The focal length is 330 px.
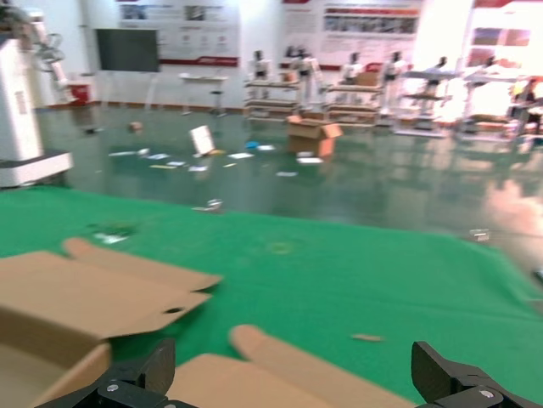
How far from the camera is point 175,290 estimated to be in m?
0.481

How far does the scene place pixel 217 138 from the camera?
16.553ft

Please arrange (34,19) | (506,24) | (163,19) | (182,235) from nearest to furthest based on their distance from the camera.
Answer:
(182,235)
(34,19)
(506,24)
(163,19)

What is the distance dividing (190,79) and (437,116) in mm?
4549

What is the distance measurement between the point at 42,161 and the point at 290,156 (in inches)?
105.39

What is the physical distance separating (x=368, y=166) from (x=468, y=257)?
3.564m

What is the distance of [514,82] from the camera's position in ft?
17.025

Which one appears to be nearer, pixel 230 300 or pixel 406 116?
pixel 230 300

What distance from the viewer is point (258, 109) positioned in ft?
19.809

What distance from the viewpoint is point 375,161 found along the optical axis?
4.230m

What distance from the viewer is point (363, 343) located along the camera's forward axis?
0.426m

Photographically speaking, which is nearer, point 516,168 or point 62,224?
point 62,224

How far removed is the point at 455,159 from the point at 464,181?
0.896m

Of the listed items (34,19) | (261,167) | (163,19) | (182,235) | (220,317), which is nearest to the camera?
(220,317)

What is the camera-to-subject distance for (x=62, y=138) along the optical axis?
15.507ft

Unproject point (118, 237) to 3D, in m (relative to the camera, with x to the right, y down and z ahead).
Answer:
(-0.309, 0.062, 0.661)

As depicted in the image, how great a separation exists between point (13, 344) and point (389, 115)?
242.14 inches

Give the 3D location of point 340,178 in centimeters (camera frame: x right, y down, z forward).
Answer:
(73.3, -29.7, 363.0)

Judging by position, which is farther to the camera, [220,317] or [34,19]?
[34,19]

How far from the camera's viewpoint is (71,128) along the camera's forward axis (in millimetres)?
5293

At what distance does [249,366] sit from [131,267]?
0.278 metres

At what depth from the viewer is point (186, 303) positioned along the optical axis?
0.450 m

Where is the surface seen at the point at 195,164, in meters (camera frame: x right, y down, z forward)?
(-0.908, -0.487, 3.887)
